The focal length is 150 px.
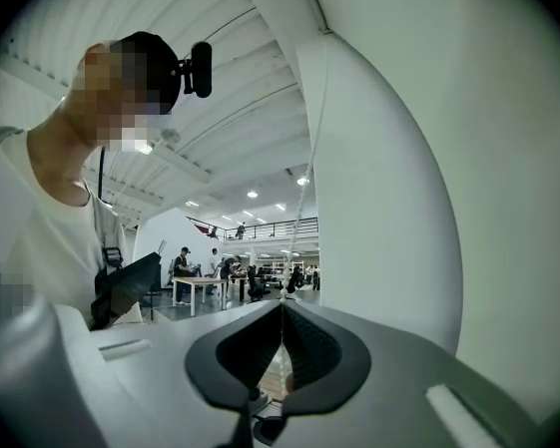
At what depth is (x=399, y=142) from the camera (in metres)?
0.204

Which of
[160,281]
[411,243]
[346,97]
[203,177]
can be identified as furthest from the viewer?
[160,281]

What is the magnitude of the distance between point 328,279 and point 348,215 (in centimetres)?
10.6

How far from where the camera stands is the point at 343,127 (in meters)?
0.263

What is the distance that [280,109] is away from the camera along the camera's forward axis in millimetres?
1206

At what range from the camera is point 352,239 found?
21.2cm

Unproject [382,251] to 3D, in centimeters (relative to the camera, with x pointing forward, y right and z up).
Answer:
(18.8, 14.8, -3.9)

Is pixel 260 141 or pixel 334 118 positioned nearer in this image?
pixel 334 118

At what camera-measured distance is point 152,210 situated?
2.837 metres

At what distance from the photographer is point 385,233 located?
7.53 inches

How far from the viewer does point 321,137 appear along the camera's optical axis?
0.925 ft

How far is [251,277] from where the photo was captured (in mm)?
3322

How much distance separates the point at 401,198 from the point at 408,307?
0.162 meters

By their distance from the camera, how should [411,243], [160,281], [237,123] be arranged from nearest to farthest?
[411,243], [237,123], [160,281]

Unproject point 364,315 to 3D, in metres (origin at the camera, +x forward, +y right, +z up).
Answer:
(0.177, 0.122, -0.132)

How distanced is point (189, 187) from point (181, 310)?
2.272m

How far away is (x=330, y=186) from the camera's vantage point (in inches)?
9.83

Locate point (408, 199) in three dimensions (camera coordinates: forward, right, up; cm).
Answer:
(18.4, 19.4, 4.0)

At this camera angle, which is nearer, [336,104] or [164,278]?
[336,104]

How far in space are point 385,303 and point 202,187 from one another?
2.501 meters

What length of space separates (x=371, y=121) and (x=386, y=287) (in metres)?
0.304

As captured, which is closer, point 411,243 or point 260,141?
point 411,243

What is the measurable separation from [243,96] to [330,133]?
1.291 meters
